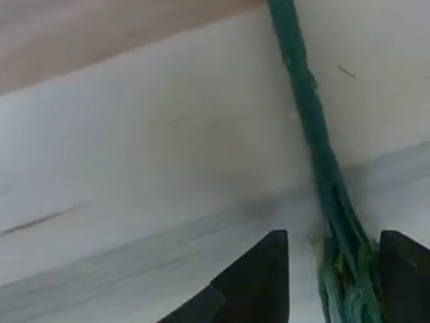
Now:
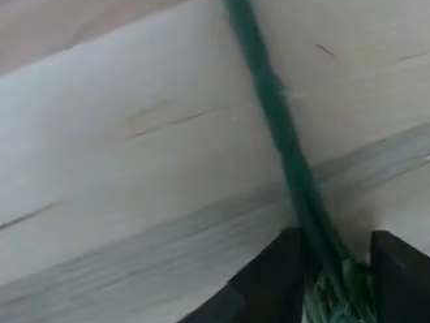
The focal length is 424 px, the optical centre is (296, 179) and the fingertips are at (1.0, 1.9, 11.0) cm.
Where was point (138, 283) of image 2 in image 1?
[159, 274]
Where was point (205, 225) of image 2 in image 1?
[229, 223]
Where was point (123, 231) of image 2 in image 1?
[149, 228]
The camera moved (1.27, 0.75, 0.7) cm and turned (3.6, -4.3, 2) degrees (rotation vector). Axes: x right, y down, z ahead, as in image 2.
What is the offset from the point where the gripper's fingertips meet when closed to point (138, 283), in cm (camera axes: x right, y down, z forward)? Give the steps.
In image 1: (159, 274)
Lens distortion: small
With the camera's turn undone = (159, 274) rotated by (-3.6, 4.3, -2) degrees = (195, 304)
Disparity in x = 195 − 138 = 57 px
Pixels from centre = 195 − 296 = -101 px
Depth = (focal length × move right − pixels from centre × move ahead) / disparity = (424 × 1.27 − (-101) × 0.7) / 57 = (538.48 − (-70.7)) / 57 = 609.18 / 57 = 10.7 cm
Right of the camera = (x − centre x) × depth / focal length = (138 − 296) × 10.7 / 424 = -4.0 cm
Down from the camera = (y − centre y) × depth / focal length = (283 − 179) × 10.7 / 424 = 2.6 cm
From the fingertips = (right, down, depth) − fingertips = (-4.0, 2.6, 10.7) − (1.0, 1.9, 11.0) = (-5.0, 0.7, -0.3) cm
Between the fingers? no
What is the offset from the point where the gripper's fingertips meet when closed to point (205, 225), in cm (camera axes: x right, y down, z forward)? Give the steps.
In image 1: (229, 223)
Lens distortion: small
With the camera's turn undone = (229, 223) rotated by (-3.6, 4.3, -2) degrees = (263, 251)
Disparity in x = 263 − 205 = 58 px
Pixels from centre = 263 − 296 = -33 px
Depth = (focal length × move right − pixels from centre × move ahead) / disparity = (424 × 1.27 − (-33) × 0.7) / 58 = (538.48 − (-23.1)) / 58 = 561.58 / 58 = 9.7 cm
Right of the camera = (x − centre x) × depth / focal length = (205 − 296) × 9.7 / 424 = -2.1 cm
Down from the camera = (y − centre y) × depth / focal length = (225 − 179) × 9.7 / 424 = 1.1 cm
From the fingertips = (right, down, depth) − fingertips = (-2.1, 1.1, 9.7) − (1.0, 1.9, 11.0) = (-3.1, -0.8, -1.3) cm
Between the fingers? maybe
